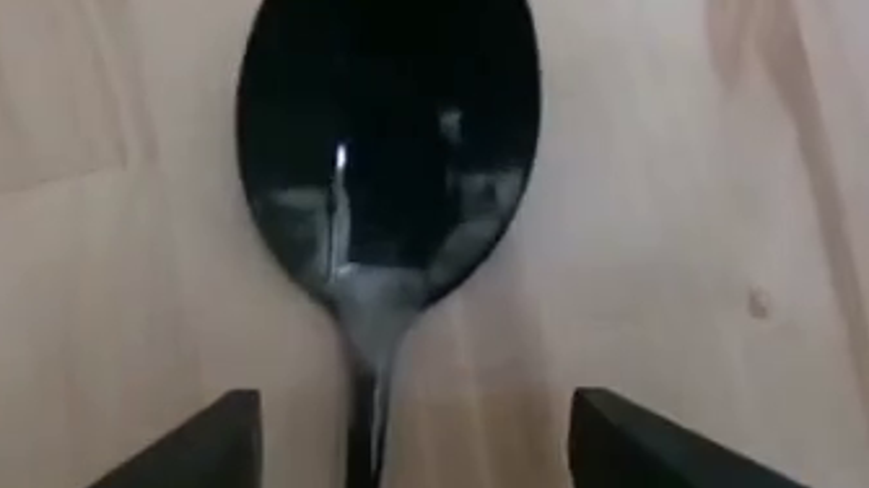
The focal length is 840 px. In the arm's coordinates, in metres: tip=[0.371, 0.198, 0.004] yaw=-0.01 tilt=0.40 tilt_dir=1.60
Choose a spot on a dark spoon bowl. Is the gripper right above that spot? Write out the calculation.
Dark spoon bowl: pixel (390, 79)
Going straight down, the gripper lands at: (411, 413)
Offset right in the image: about -0.003 m
Offset up in the image: about 0.042 m
Image right, in the arm's axes = (cos(yaw), sin(yaw)) = (cos(-0.01), sin(-0.01)) = (1.000, -0.010)
Image up, in the arm's axes = (-sin(yaw), cos(yaw)) = (0.010, 1.000)
Move = offset right * image right + offset up * image up = -0.003 * (1.000, -0.010) + 0.042 * (0.010, 1.000) = (-0.003, 0.042) m
Target = tip + move = (0.371, 0.198) + (-0.003, 0.042) = (0.368, 0.240) m
Length of the move = sqrt((-0.003)^2 + 0.042^2) = 0.042 m
Lined up (within 0.02 m)? 0.042 >= 0.02, so no
